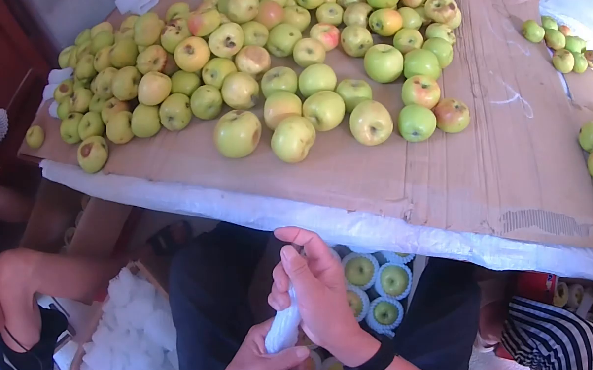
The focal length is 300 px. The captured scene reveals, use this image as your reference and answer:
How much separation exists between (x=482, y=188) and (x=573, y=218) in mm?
201

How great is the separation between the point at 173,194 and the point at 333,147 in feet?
0.862

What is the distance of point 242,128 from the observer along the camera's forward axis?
0.422 meters

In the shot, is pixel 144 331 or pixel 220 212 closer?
pixel 220 212

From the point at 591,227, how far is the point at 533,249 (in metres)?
0.160

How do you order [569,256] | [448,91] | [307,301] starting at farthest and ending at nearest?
1. [448,91]
2. [569,256]
3. [307,301]

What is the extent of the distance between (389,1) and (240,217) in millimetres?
485

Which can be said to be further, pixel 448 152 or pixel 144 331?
pixel 144 331

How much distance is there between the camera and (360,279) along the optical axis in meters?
0.615

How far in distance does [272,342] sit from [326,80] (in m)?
0.379

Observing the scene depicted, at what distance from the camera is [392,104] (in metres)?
0.510

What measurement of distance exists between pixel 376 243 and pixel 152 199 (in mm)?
359

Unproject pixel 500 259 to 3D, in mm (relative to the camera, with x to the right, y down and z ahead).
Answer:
(297, 107, 361)

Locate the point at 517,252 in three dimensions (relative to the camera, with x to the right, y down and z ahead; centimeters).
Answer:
(33.1, 9.9, 36.0)

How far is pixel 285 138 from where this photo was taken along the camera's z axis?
0.401 meters

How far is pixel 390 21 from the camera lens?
49.9cm

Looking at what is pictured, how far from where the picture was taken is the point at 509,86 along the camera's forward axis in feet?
1.601

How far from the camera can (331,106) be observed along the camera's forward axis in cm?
42.9

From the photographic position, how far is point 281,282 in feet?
0.917

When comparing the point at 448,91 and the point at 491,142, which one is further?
the point at 448,91

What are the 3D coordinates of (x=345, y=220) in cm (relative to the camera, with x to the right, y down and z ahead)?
(6.8, 4.9, 41.4)

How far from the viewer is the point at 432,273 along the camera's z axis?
503 millimetres

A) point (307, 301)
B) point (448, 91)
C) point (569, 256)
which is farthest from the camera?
point (448, 91)
